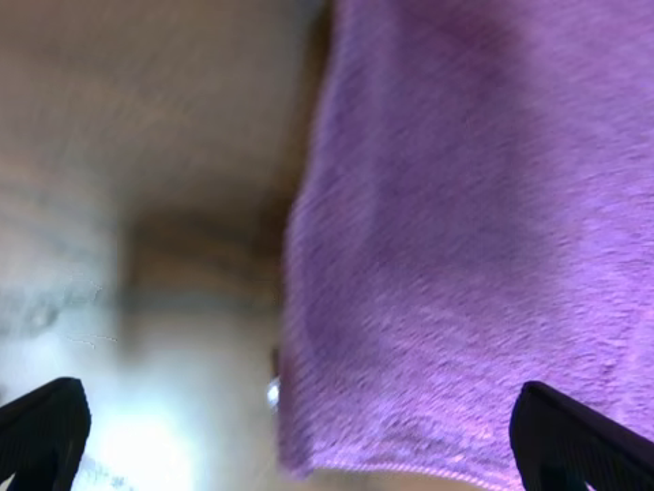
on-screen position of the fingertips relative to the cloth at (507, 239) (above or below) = below
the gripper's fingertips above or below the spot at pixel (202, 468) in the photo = above
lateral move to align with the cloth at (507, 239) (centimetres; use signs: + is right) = 7.2
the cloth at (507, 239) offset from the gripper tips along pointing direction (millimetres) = 64
